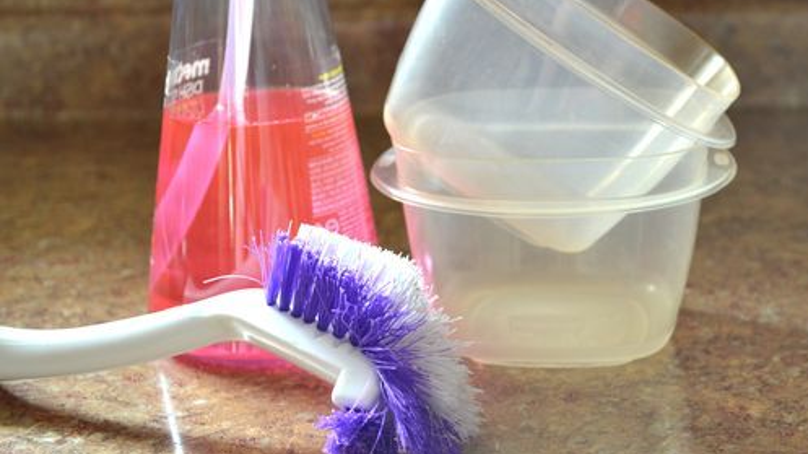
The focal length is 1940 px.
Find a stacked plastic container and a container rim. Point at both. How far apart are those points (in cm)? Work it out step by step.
Stacked plastic container: at (551, 147), depth ≈ 61.0 cm
Container rim: at (548, 207), depth ≈ 61.6 cm
Gap in the image plane ≈ 1.9 cm
Depth gap = 61.6 - 61.0 = 0.6 cm
Straight-line distance = √(gap in the image plane² + depth gap²) = √(1.9² + 0.6²) = 2.0 cm
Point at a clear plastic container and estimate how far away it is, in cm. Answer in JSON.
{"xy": [556, 282], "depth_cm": 64.3}
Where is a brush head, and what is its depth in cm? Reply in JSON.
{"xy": [392, 349], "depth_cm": 57.4}
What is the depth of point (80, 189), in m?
0.84
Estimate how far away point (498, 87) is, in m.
0.61
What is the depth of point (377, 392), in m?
0.57
